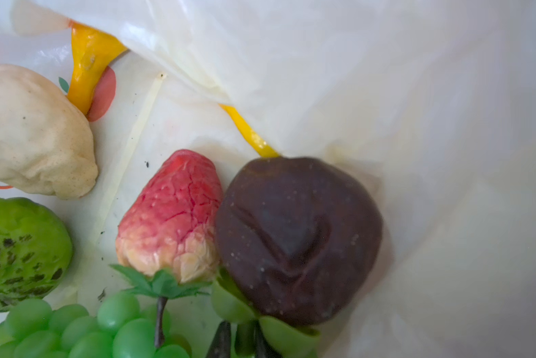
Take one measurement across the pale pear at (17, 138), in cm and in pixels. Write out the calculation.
Real span ≈ 6.6 cm
Edge pixels: (1, 181), (42, 76)
Span in the image = √((42 − 1)² + (181 − 76)²) = 113 px
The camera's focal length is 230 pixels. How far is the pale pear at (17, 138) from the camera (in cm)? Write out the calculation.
Distance = focal length × real span ÷ span in the image = 230 × 6.6 ÷ 113 = 13.4 cm
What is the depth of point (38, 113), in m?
0.137
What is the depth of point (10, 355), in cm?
11.3
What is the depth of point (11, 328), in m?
0.118
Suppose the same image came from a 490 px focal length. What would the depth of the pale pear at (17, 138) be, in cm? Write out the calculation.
Distance = focal length × real span ÷ span in the image = 490 × 6.6 ÷ 113 = 28.6 cm
